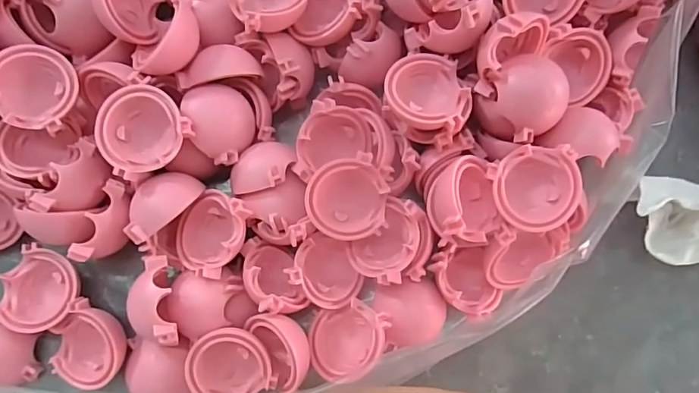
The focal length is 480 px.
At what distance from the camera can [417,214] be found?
17.1 cm

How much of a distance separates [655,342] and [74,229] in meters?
0.23

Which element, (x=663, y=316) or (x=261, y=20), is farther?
(x=663, y=316)

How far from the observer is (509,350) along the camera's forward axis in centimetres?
19.2

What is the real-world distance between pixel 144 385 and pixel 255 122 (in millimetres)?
105

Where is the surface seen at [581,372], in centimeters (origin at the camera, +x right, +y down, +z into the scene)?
(9.3, 7.1, 19.1)

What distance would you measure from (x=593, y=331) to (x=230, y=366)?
145 millimetres

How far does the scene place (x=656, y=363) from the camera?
19.2 centimetres

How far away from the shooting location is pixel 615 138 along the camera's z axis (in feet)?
0.57

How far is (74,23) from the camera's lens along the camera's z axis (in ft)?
0.59

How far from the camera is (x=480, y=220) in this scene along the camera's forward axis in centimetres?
17.1

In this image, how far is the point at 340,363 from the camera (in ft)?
0.57

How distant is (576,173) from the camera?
0.16m

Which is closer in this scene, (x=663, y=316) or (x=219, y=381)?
(x=219, y=381)

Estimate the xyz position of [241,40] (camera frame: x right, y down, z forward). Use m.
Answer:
(-0.042, -0.061, 0.185)

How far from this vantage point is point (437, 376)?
189mm

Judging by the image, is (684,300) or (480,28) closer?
(480,28)

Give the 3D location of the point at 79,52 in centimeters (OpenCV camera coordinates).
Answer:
(-10.4, -5.6, 18.4)

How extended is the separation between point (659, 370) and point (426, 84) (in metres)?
0.15

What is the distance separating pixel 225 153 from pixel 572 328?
154 millimetres

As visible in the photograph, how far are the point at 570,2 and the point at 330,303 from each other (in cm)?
14.3
